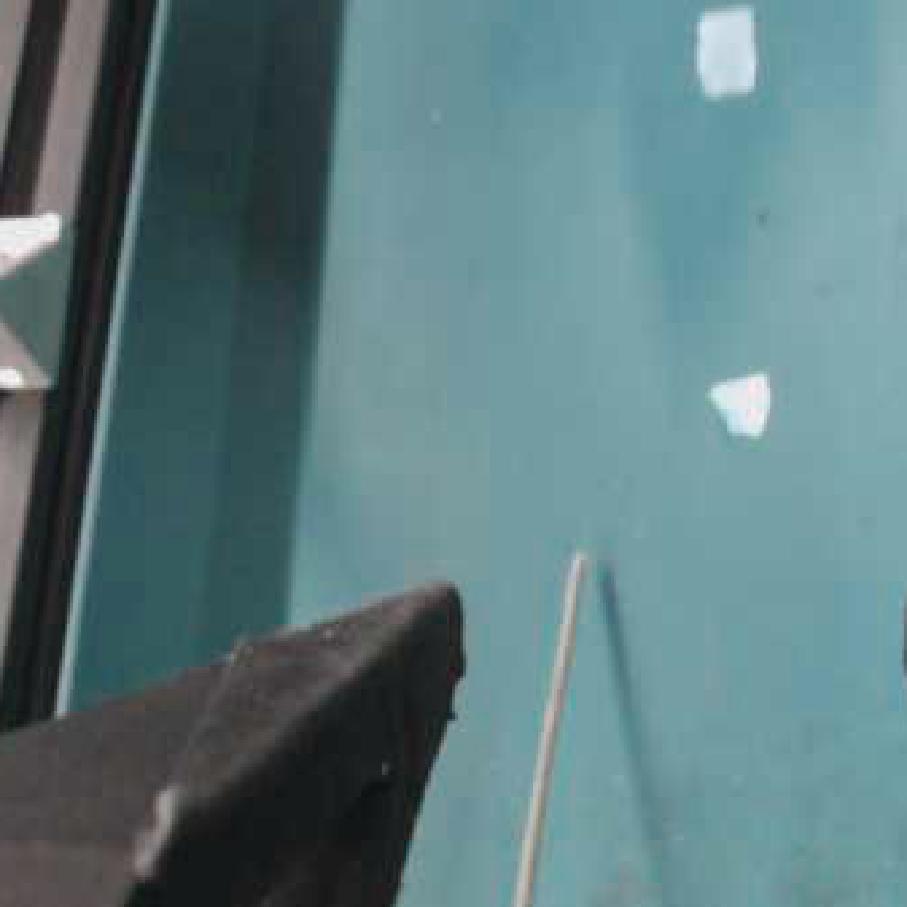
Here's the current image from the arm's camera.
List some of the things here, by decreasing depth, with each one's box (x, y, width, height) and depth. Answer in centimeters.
1. white paper scrap: [697, 5, 62, 95], 32.1 cm
2. white paper scrap: [708, 371, 64, 68], 29.4 cm

